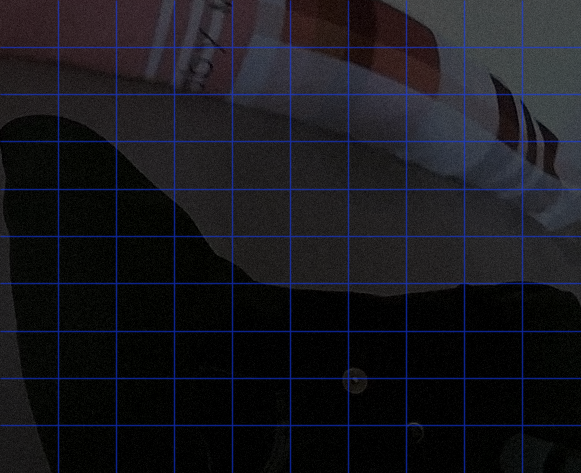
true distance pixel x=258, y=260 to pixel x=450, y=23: 42.3 cm
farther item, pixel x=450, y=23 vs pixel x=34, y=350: pixel x=450, y=23
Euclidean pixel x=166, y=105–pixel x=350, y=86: 16.5 cm
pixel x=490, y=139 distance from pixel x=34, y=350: 53.8 cm
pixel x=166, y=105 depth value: 39.3 cm
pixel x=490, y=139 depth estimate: 52.3 cm
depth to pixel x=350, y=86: 43.6 cm
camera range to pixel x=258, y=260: 30.2 cm
